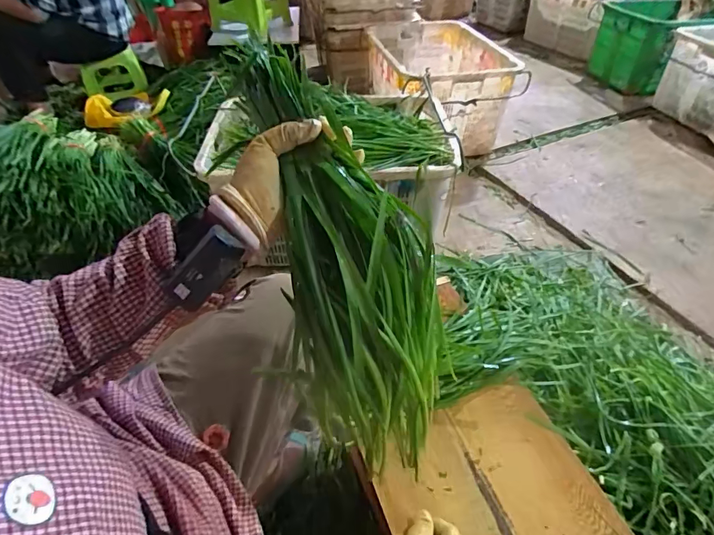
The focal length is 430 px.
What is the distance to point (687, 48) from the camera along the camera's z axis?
193.7 centimetres

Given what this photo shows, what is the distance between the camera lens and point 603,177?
1678 millimetres

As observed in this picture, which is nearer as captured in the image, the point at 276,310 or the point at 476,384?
the point at 276,310

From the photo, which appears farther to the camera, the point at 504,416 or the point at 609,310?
the point at 609,310

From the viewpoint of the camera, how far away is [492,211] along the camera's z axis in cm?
150.8

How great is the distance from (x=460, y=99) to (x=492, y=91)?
0.125 metres

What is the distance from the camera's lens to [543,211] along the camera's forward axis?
1524mm

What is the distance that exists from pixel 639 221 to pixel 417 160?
3.093 ft

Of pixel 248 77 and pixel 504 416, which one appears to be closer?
pixel 248 77

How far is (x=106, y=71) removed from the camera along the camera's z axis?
6.811 feet

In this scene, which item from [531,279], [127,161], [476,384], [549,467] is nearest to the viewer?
[549,467]

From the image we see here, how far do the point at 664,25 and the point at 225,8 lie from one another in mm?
2075

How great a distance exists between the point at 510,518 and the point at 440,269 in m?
0.773

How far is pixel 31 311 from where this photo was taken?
13.39 inches

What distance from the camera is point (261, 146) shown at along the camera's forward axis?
0.386m

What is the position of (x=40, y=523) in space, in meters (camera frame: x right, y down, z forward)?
(-0.170, 0.138, 0.229)

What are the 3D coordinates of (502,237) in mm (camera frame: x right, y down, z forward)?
(476, -99, 1398)

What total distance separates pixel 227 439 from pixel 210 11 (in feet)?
6.950

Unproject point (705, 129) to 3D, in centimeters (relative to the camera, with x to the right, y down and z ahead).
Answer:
(157.1, -62.4, 192.1)

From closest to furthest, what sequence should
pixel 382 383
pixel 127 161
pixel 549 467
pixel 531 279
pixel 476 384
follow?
1. pixel 382 383
2. pixel 549 467
3. pixel 476 384
4. pixel 531 279
5. pixel 127 161

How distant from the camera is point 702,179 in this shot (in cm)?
167.5

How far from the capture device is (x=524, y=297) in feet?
3.597

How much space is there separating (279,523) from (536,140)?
178.4cm
